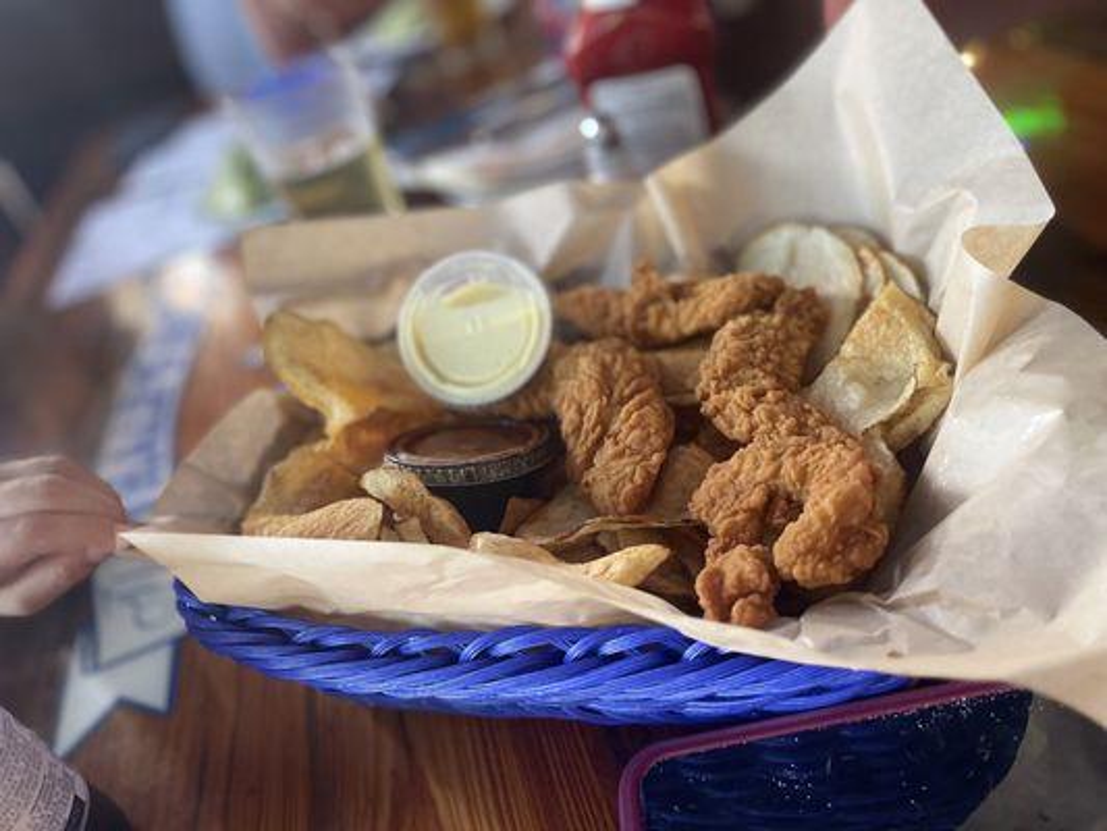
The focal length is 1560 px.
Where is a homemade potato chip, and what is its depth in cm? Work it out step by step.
Position in the image: (597, 568)
Edge pixels: (470, 545), (657, 568)
Size in the image = sqrt((657 - 470)**2 + (568 - 545)**2) = 188 px
Real size ~ 6.3 cm
Depth = focal length * real size / size in the image = 1560 * 6.3 / 188 = 52.3 cm
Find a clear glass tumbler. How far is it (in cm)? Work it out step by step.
Position in the image: (318, 140)
Edge pixels: (271, 75), (374, 212)
Size in the image = sqrt((374 - 271)**2 + (212 - 75)**2) = 171 px
Real size ~ 10.5 cm
Depth = focal length * real size / size in the image = 1560 * 10.5 / 171 = 95.8 cm
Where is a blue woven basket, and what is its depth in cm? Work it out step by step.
Position in the image: (530, 672)
Edge pixels: (194, 634), (904, 684)
Size in the image = sqrt((904 - 194)**2 + (684 - 634)**2) = 712 px
Real size ~ 23.3 cm
Depth = focal length * real size / size in the image = 1560 * 23.3 / 712 = 51.1 cm
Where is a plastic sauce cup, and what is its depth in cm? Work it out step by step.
Position in the image: (474, 329)
Edge pixels: (422, 387), (528, 269)
Size in the image = sqrt((528 - 422)**2 + (387 - 269)**2) = 159 px
Real size ~ 6.8 cm
Depth = focal length * real size / size in the image = 1560 * 6.8 / 159 = 66.7 cm
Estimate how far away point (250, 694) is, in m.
0.63
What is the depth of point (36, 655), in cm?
69.6
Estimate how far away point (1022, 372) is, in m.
0.52
